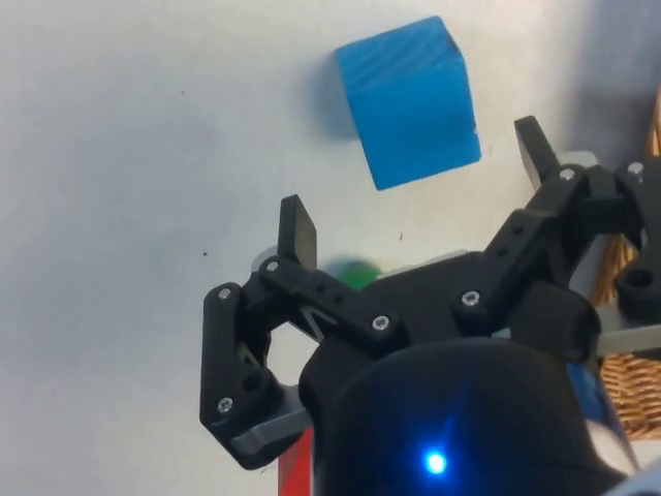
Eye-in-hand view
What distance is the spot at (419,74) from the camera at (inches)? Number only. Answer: 9.9
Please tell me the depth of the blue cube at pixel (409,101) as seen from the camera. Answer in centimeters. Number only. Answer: 25.8
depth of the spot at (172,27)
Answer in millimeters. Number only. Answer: 282
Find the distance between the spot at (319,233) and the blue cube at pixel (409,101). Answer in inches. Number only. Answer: 4.7
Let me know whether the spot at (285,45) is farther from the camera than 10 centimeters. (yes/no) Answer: yes
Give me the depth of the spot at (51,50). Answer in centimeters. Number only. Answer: 28.4
